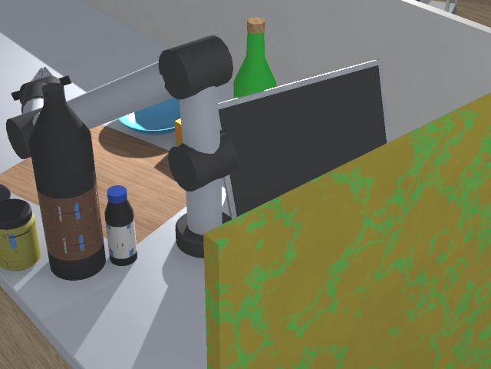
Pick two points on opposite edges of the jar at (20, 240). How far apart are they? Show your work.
Physical span ≈ 11.0 cm
Endpoints: (20, 200), (20, 270)
Span in pixels = 270 - 200 = 70 px
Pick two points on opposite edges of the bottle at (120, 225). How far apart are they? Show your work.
Physical span ≈ 4.3 cm
Endpoints: (105, 227), (134, 224)
Span in pixels = sqrt((134 - 105)^2 + (227 - 224)^2) = 29 px
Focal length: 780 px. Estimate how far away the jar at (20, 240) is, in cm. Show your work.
Distance from the camera = focal length * physical span / span in pixels = 780 * 11.0 / 70 = 122.6 cm
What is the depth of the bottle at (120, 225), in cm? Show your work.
Distance from the camera = focal length * physical span / span in pixels = 780 * 4.3 / 29 = 115.7 cm
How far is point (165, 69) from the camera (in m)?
1.12
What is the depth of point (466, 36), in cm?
134.3
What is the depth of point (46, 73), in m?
1.53
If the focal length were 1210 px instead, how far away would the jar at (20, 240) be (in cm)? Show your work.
Distance from the camera = focal length * physical span / span in pixels = 1210 * 11.0 / 70 = 190.1 cm
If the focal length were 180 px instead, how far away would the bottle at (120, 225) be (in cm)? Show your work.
Distance from the camera = focal length * physical span / span in pixels = 180 * 4.3 / 29 = 26.7 cm
